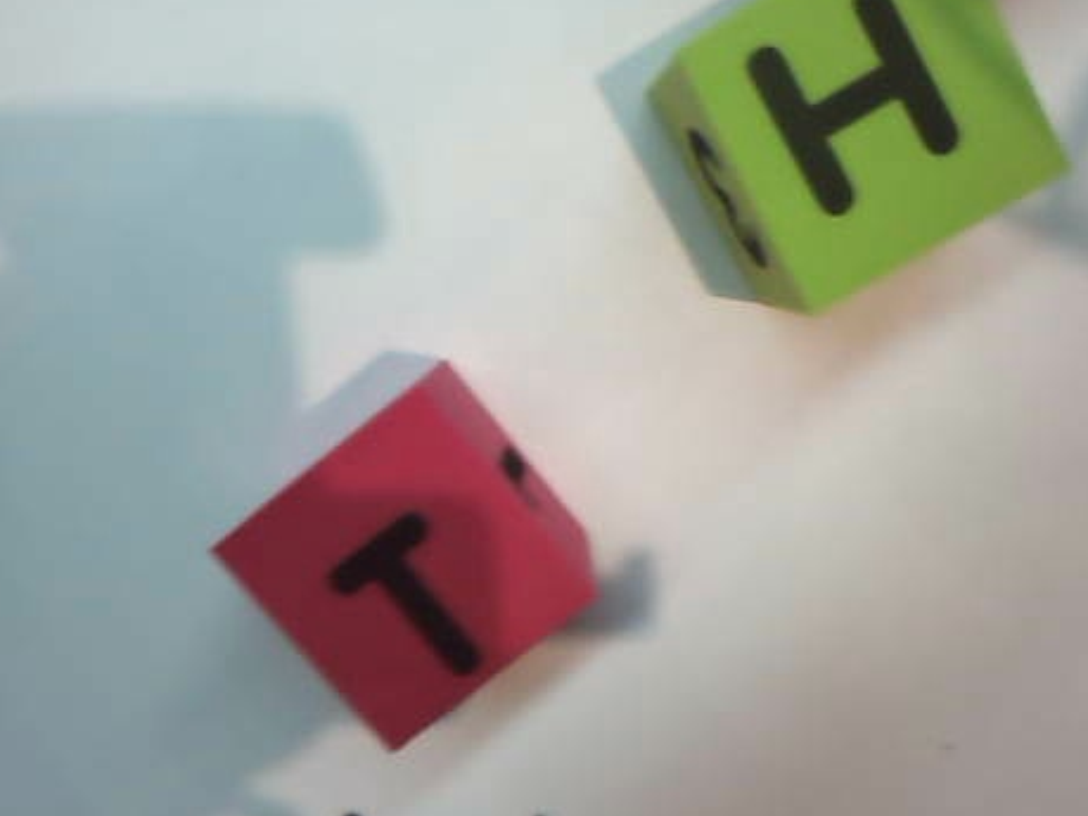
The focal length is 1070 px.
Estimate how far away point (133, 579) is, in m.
0.246
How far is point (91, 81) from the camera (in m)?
0.228
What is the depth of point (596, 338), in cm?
23.6
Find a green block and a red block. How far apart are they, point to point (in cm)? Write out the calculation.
Green block: pixel (852, 117), depth ≈ 18.1 cm
Red block: pixel (420, 556), depth ≈ 19.3 cm
Gap in the image plane ≈ 10.5 cm
Depth gap = 19.3 − 18.1 = 1.2 cm
Straight-line distance = √(gap in the image plane² + depth gap²) = √(10.5² + 1.2²) = 10.6 cm
